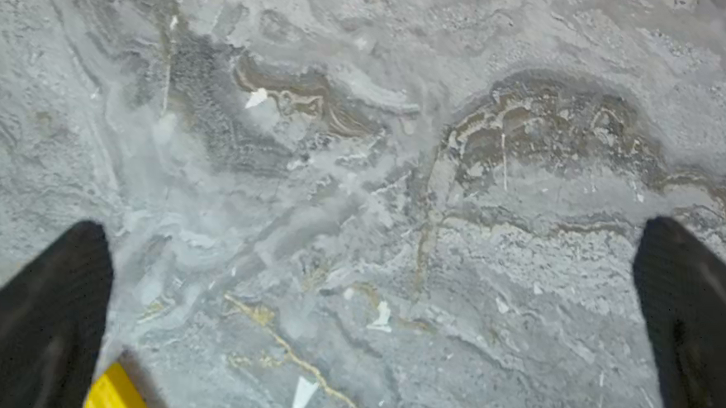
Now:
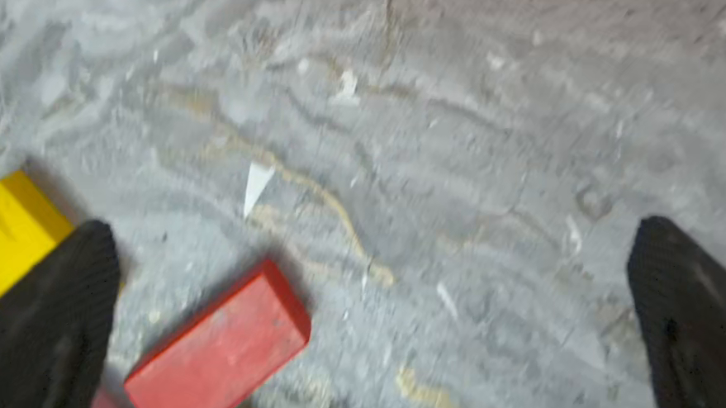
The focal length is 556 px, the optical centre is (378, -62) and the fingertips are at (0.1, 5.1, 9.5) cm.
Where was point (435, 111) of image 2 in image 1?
[452, 345]
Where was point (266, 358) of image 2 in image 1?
out of view
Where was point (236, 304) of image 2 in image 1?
out of view
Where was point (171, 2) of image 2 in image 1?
[249, 227]
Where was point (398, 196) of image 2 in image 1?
out of view
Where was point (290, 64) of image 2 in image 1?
[338, 290]
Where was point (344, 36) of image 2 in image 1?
[383, 271]
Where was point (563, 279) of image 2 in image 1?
out of view
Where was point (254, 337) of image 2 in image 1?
out of view
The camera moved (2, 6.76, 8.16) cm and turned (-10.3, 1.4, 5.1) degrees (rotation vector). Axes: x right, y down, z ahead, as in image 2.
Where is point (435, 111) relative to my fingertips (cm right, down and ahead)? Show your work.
Same point in image 1: (452, 345)
Lens distortion: small, but non-square pixels can throw off triangulation
Estimated depth ≈ 22.1 cm
Right of the camera ≈ 2.3 cm
Down from the camera ≈ 6.4 cm
Offset = (right, down, depth) - fingertips = (2.3, 6.4, 22.1) - (0.1, 5.1, 9.5) = (2.2, 1.3, 12.6) cm
Between the fingers? no
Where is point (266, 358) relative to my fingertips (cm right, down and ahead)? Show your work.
Same point in image 1: out of view, so can't triangulate
Estimated depth ≈ 19.8 cm
Right of the camera ≈ -4.0 cm
Down from the camera ≈ 14.0 cm
Offset = (right, down, depth) - fingertips = (-4.0, 14.0, 19.8) - (0.1, 5.1, 9.5) = (-4.1, 8.9, 10.3) cm
Between the fingers? no
